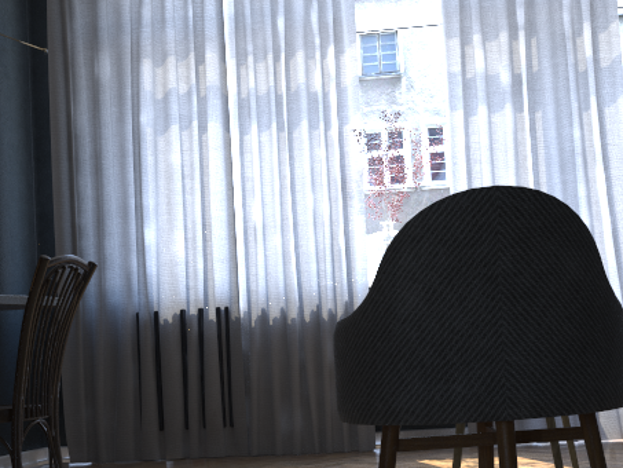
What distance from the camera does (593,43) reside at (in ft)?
18.7

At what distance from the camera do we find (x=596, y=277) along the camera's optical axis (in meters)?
2.43

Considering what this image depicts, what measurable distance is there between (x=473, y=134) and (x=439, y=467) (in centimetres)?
171

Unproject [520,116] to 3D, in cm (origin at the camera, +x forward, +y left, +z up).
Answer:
(577, -100, 56)

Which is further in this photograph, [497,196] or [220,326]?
[220,326]

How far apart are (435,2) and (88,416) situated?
109 inches

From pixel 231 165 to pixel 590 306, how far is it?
12.7 ft

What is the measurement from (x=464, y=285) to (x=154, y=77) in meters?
4.19

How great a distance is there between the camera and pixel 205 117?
244 inches

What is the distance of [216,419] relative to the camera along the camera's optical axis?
6.07 metres

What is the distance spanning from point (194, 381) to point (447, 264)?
3923mm

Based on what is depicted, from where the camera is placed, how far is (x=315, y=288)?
602cm

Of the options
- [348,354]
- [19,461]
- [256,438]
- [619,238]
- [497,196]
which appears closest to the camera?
[497,196]

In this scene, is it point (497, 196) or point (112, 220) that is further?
point (112, 220)

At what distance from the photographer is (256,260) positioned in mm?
6083

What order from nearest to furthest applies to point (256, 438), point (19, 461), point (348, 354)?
point (348, 354) → point (19, 461) → point (256, 438)

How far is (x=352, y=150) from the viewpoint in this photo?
6.00 m

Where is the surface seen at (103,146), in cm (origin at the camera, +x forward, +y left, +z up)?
(639, 105, 44)

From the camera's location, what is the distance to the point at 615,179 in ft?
18.4

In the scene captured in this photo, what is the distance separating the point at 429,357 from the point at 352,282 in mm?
3545

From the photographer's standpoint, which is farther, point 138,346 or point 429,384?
point 138,346

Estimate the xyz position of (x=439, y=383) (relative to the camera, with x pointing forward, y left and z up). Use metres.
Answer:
(2.37, -0.25, -0.29)

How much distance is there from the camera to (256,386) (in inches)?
237
